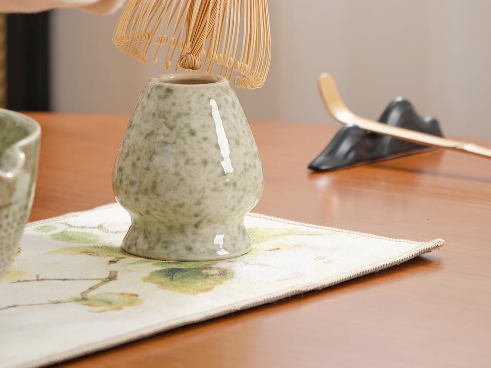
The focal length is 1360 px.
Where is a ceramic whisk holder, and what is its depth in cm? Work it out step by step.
Position in the image: (188, 170)
Endpoints: (187, 260), (189, 73)
Apparent size = sqrt((189 - 187)^2 + (260 - 73)^2) = 187 px
Physical size ≈ 7.1 cm
Depth = focal length * physical size / apparent size = 1360 * 7.1 / 187 = 51.6 cm
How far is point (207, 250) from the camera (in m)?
0.513
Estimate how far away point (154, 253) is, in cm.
51.5
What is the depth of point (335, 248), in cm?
52.1
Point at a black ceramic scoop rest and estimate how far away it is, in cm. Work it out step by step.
Position in the image: (372, 143)
Endpoints: (308, 167), (432, 117)
Apparent size = sqrt((432 - 308)^2 + (167 - 117)^2) = 134 px
Physical size ≈ 6.7 cm
Depth = focal length * physical size / apparent size = 1360 * 6.7 / 134 = 68.0 cm
